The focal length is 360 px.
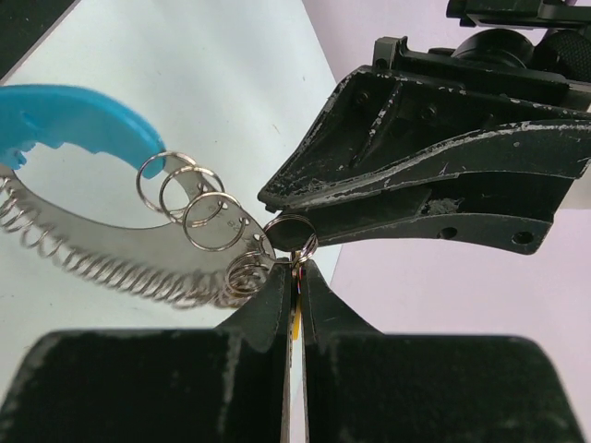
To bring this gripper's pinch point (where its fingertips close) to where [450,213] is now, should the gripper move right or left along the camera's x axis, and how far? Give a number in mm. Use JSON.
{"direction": "right", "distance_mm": 70}

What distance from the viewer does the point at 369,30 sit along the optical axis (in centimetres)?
72.2

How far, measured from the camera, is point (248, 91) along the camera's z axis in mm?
556

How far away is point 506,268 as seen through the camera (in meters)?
0.726

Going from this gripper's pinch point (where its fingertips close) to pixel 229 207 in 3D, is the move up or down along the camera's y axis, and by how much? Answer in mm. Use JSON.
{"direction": "up", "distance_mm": 24}

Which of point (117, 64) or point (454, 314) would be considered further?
point (454, 314)

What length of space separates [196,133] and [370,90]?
366 mm

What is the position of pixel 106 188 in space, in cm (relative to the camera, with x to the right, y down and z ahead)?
(-20.3, -3.6, 37.6)

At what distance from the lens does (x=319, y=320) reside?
0.271 feet

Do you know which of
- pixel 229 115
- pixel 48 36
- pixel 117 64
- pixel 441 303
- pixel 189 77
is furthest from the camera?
pixel 441 303

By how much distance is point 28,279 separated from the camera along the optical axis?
31.9 centimetres

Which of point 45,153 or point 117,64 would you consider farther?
point 117,64

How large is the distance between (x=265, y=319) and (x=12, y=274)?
1.085 ft

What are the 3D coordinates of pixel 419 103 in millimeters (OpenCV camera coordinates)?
(48, -48, 145)

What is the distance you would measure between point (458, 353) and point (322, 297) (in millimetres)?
67

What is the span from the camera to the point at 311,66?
0.715 meters

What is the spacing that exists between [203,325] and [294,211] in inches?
16.41

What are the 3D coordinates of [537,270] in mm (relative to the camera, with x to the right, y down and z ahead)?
(466, 93, 699)

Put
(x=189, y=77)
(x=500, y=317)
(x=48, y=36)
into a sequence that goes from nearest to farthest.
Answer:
(x=48, y=36) → (x=189, y=77) → (x=500, y=317)

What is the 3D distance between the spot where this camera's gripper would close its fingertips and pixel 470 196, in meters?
0.083

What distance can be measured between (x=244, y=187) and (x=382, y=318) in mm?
427

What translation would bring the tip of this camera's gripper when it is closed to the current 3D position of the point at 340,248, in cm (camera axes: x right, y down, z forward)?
(10.2, 4.7, 75.4)

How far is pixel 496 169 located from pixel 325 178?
66mm

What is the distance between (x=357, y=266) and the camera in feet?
2.831

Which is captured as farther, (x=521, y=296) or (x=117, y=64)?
(x=521, y=296)

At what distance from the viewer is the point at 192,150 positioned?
1.543 feet

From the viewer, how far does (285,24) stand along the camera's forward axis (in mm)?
629
